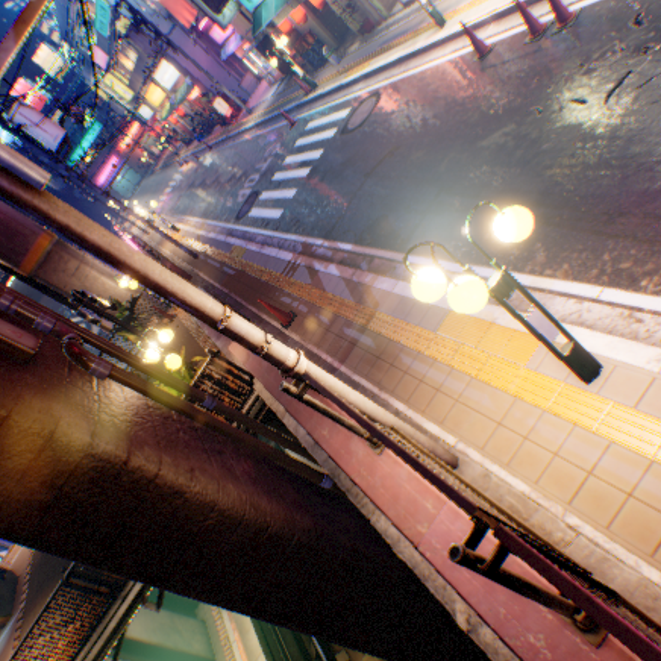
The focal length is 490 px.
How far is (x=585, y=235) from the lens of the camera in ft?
20.2

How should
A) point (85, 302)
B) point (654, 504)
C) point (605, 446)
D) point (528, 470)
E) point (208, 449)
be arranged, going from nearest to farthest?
point (654, 504) < point (605, 446) < point (528, 470) < point (208, 449) < point (85, 302)

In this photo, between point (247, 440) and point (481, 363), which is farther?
point (247, 440)

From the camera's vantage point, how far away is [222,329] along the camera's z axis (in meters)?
3.86

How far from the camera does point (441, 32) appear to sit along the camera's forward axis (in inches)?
483

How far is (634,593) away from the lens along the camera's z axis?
12.4 ft

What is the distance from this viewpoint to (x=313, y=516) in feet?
21.8

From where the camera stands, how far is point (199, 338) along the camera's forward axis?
1339cm

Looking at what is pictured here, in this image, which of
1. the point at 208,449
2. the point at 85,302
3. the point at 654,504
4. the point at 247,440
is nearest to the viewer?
the point at 654,504

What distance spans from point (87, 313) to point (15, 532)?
707 cm

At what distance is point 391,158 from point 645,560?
30.4 ft

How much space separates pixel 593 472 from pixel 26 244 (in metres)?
17.3

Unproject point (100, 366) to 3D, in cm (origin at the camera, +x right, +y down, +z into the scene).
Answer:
(-289, 45, 578)

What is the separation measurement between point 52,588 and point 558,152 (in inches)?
580

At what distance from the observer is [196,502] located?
5316mm

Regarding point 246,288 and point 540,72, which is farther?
point 246,288

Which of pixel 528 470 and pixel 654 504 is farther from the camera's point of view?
pixel 528 470

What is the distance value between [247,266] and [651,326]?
10775 millimetres

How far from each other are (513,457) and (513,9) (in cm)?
951

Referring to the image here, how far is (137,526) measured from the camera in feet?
16.6

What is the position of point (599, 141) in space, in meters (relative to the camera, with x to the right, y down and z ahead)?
(3.46, -2.46, 6.81)

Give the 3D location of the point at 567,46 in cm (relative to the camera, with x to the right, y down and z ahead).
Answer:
(381, -465, 848)

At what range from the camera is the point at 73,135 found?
6887 cm
